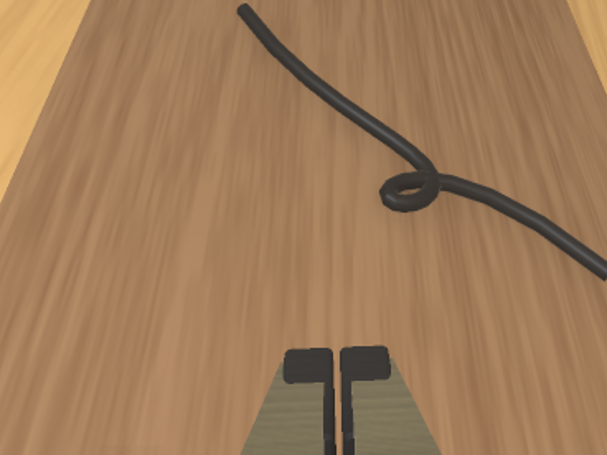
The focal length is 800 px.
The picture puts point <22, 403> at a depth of 197 mm.
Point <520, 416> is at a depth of 222 mm.
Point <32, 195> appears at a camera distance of 241 mm.
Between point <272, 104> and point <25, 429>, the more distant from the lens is point <272, 104>.
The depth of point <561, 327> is 248 mm.
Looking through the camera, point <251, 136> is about 280 mm away.
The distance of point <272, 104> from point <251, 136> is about 21 mm.
